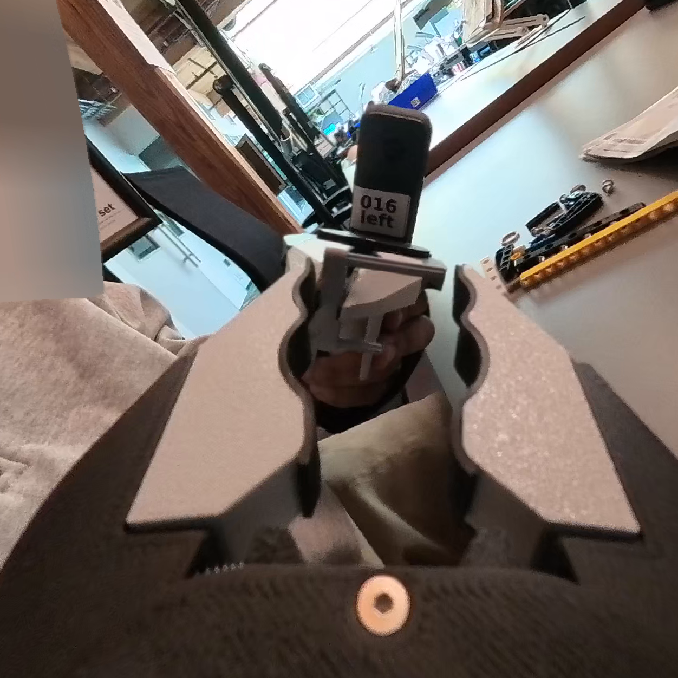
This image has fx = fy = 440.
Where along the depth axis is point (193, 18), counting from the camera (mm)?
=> Around 714 mm.
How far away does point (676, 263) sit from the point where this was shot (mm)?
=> Around 195 mm.
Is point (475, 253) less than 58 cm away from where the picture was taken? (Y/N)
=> Y.
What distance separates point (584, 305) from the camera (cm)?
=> Around 22.1 cm.
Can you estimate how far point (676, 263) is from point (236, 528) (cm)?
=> Around 23.1 cm.
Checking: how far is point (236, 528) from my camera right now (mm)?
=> Around 68 mm.
